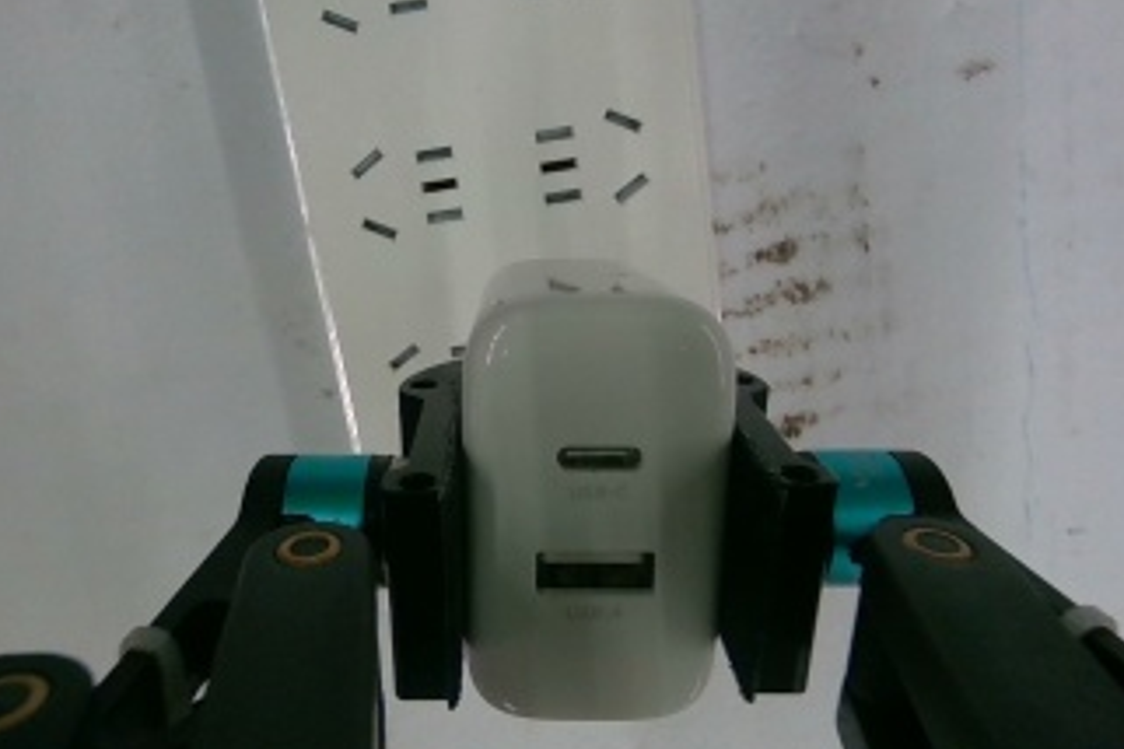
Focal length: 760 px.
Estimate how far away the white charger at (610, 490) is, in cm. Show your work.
Actual span ≈ 2.9 cm
Edge pixels: (470, 490), (723, 490)
Apparent span = 723 − 470 = 253 px
Depth = focal length × actual span ÷ apparent span = 760 × 2.9 ÷ 253 = 8.7 cm
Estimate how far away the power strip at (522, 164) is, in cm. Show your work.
Actual span ≈ 8.4 cm
Edge pixels: (307, 208), (702, 129)
Apparent span = √((702 − 307)² + (208 − 129)²) = 403 px
Depth = focal length × actual span ÷ apparent span = 760 × 8.4 ÷ 403 = 15.8 cm
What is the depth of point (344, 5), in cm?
15.2
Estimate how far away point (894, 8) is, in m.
0.17
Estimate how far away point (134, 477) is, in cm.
21.0
